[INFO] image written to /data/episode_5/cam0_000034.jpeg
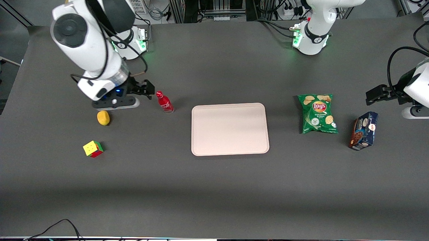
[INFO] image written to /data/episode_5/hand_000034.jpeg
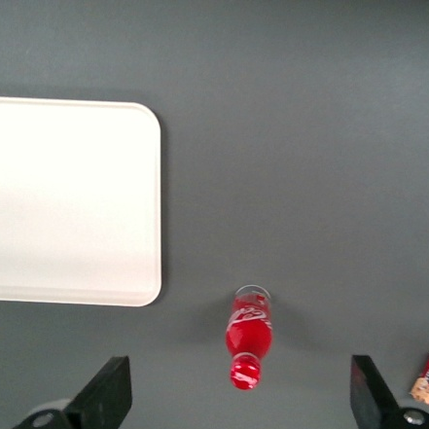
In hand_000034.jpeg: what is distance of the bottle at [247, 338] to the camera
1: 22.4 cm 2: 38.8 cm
2: 38.8 cm
